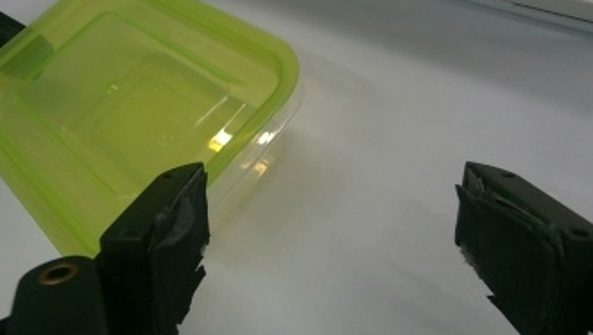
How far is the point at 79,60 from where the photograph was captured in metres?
0.204

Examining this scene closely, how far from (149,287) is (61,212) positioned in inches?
4.36

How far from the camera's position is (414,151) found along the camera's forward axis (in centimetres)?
17.5

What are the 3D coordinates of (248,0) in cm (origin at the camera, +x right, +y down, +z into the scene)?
(-3.1, -10.6, 24.8)

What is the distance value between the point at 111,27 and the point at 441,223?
0.191 meters

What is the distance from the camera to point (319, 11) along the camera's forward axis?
22.9 centimetres

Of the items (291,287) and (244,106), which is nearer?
(291,287)

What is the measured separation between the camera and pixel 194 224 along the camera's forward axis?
8.7 cm

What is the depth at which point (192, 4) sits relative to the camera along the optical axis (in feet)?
0.597

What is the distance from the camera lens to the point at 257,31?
16.6cm

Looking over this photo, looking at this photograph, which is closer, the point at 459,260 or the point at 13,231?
the point at 459,260

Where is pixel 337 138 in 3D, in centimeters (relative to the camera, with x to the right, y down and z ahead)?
(2.0, -1.4, 18.7)

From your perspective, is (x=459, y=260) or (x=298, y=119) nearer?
(x=459, y=260)

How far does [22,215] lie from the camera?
20.8cm

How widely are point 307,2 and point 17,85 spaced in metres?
0.163

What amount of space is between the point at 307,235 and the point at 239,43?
0.089m

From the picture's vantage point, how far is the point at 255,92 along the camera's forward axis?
189mm

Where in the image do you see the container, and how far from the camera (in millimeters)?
(117, 104), 204 millimeters
